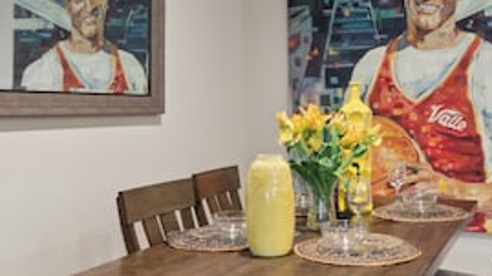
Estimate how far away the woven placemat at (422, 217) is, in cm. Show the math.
Edge pixels: (373, 211), (472, 214)
Actual span ~ 38.7 cm
Span in the image = sqrt((472 - 373)**2 + (214 - 211)**2) = 99 px
Focal length ~ 650 px
Depth = focal length * actual span / span in the image = 650 * 38.7 / 99 = 254.1 cm
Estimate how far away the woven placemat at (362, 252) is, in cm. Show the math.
Edge pixels: (293, 250), (419, 250)
Actual span ~ 36.4 cm
Span in the image = 419 - 293 = 126 px
Depth = focal length * actual span / span in the image = 650 * 36.4 / 126 = 187.8 cm
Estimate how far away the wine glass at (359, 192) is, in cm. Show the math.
Edge pixels: (356, 168), (361, 224)
Actual span ~ 19.5 cm
Span in the image = sqrt((361 - 356)**2 + (224 - 168)**2) = 56 px
Depth = focal length * actual span / span in the image = 650 * 19.5 / 56 = 226.3 cm
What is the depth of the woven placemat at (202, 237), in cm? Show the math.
Edge pixels: (167, 239), (246, 239)
Actual span ~ 25.0 cm
Span in the image = 246 - 167 = 79 px
Depth = focal length * actual span / span in the image = 650 * 25.0 / 79 = 205.7 cm
